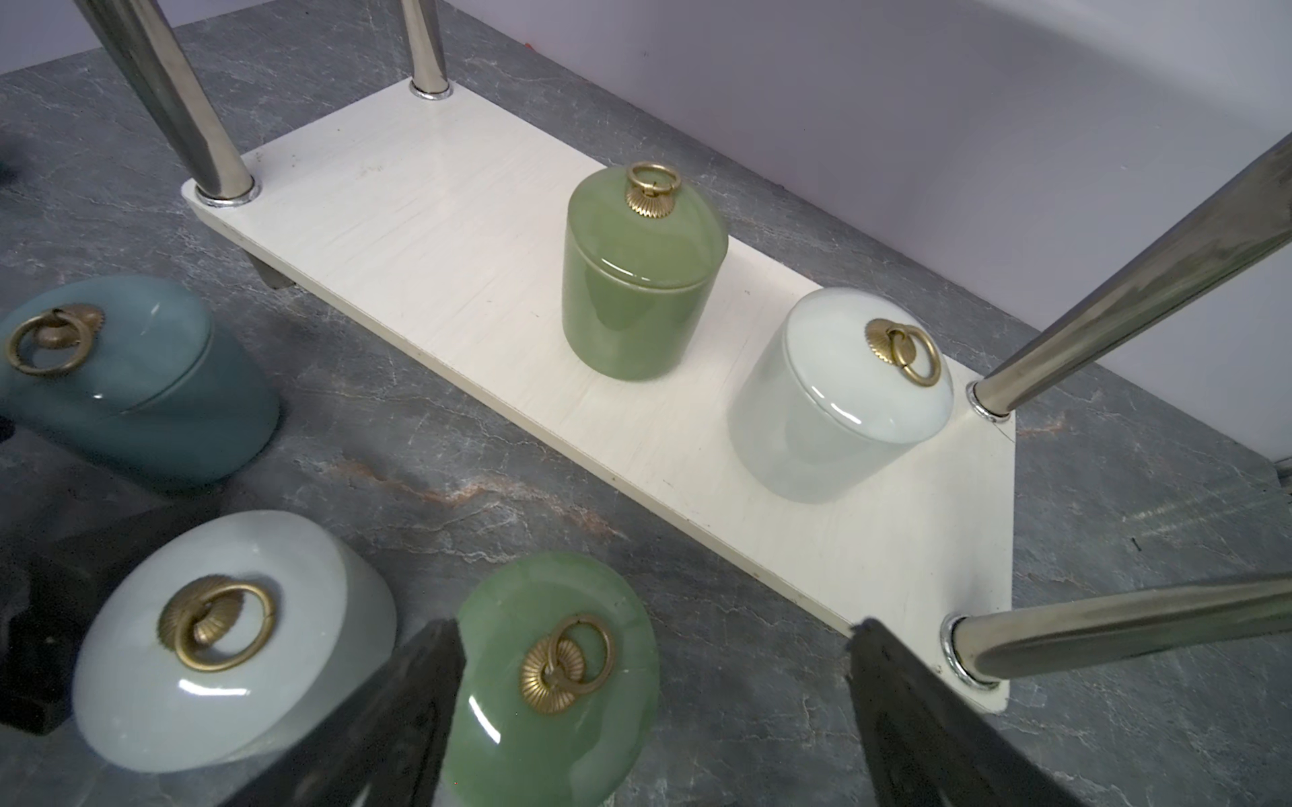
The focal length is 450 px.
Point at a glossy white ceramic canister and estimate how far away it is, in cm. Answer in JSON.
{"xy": [845, 393], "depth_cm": 17.4}
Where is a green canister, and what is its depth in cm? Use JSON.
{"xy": [643, 225], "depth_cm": 19.3}
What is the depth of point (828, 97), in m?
0.43
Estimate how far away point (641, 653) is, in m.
0.17
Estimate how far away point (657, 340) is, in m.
0.22
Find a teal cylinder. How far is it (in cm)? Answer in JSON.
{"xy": [163, 407], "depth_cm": 19.5}
